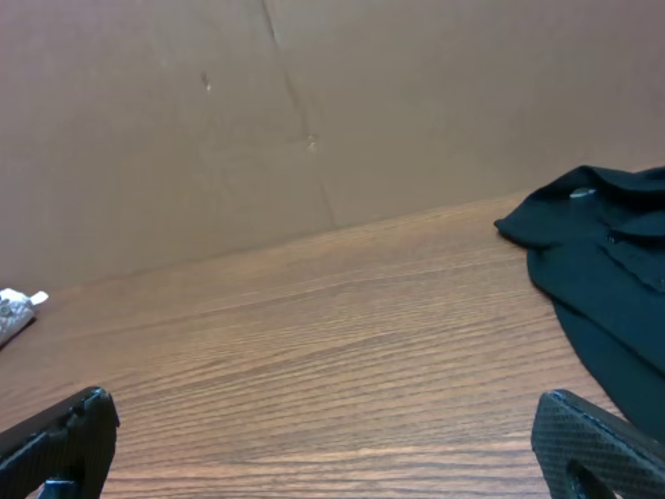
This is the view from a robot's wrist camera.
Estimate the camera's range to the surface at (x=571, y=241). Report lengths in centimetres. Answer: I'd say 42.0 centimeters.
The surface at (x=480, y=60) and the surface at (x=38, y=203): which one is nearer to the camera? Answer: I'd say the surface at (x=480, y=60).
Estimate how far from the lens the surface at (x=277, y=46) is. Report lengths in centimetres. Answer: The depth is 52.9 centimeters.
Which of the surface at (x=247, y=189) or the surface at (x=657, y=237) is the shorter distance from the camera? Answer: The surface at (x=657, y=237) is the nearer one.
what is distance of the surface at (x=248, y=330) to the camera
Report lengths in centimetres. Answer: The surface at (x=248, y=330) sits about 47.7 centimeters away.
